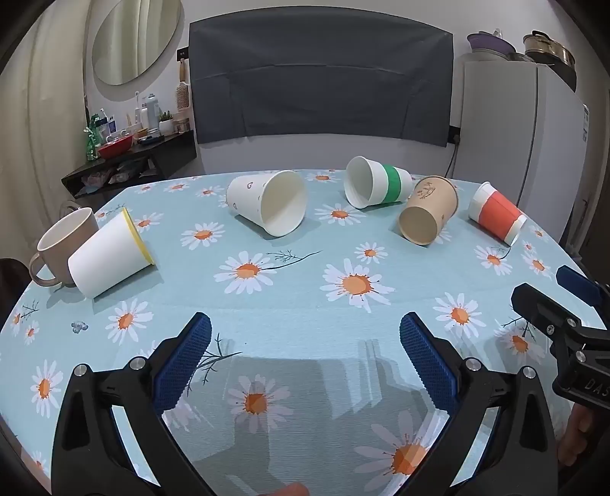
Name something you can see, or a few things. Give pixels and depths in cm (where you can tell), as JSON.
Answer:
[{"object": "upright mug", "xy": [63, 244]}, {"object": "white cup", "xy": [268, 203], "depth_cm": 25.8}, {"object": "green-banded cup", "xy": [376, 187], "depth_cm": 29.3}, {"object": "table", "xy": [305, 305], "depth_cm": 19.0}, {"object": "yellow-rimmed cup", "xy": [111, 255], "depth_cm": 17.1}]

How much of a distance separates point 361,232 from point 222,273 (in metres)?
0.166

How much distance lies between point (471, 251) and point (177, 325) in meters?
0.336

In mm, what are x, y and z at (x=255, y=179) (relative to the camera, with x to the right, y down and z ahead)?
(-56, -80, 259)

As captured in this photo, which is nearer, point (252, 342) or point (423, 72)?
point (252, 342)

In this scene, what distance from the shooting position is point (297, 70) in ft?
2.403

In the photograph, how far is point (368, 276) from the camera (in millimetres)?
216

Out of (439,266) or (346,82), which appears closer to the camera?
(439,266)

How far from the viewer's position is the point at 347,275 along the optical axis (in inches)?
8.59

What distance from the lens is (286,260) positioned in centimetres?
23.7

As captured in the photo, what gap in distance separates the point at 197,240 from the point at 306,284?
0.150 m

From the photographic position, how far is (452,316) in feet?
0.560

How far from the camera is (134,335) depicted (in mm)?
152

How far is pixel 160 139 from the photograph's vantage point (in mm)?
724

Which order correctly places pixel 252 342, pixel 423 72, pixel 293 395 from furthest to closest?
1. pixel 423 72
2. pixel 252 342
3. pixel 293 395

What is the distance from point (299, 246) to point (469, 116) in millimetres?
1080

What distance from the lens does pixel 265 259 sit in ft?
0.779

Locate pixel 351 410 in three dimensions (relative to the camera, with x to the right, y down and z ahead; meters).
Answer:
(0.029, 0.099, 0.117)
